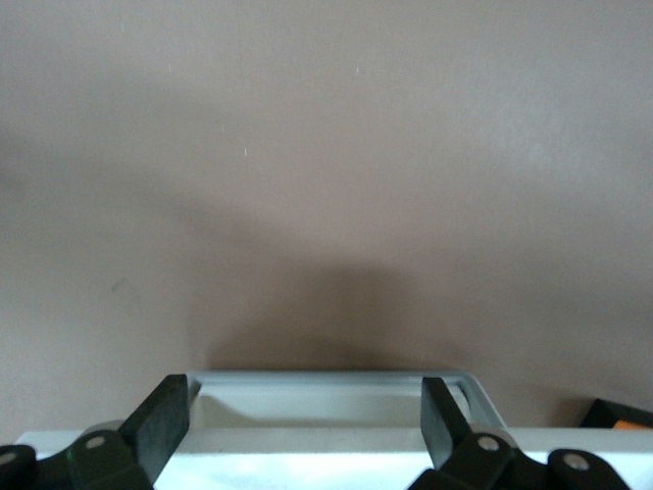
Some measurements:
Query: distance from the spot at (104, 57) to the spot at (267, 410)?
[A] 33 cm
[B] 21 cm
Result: A
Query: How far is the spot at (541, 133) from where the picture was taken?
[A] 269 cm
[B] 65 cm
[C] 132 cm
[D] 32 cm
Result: D
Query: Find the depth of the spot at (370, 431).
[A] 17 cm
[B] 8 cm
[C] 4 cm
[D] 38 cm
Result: A
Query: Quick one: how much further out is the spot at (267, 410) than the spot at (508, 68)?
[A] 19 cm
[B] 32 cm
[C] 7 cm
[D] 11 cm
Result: C
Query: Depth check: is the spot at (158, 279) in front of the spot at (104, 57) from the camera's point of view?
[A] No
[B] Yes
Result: A
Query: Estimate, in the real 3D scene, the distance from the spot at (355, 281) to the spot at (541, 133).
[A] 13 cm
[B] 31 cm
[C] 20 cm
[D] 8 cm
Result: C
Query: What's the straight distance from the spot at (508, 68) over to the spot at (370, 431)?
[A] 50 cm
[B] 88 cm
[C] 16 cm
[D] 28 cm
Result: D
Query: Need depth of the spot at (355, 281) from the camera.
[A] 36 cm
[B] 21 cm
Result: A
